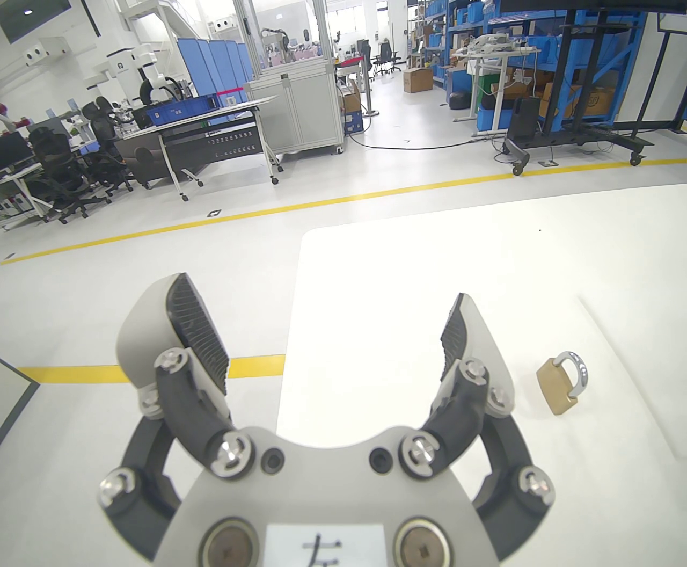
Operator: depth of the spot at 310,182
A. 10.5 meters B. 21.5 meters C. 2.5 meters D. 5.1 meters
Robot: C.
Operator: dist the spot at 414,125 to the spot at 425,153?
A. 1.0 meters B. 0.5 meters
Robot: A.
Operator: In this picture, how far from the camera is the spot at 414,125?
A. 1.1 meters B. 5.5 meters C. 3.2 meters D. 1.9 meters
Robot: C.
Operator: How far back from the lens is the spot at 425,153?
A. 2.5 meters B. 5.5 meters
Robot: A.
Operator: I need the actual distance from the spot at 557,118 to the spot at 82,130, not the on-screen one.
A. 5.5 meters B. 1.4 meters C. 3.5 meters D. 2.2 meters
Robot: A.
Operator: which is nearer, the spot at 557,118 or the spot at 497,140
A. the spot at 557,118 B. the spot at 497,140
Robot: A.
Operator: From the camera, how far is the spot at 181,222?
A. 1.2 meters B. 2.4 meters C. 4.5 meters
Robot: B.
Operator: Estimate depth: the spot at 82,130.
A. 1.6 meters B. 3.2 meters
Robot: B.
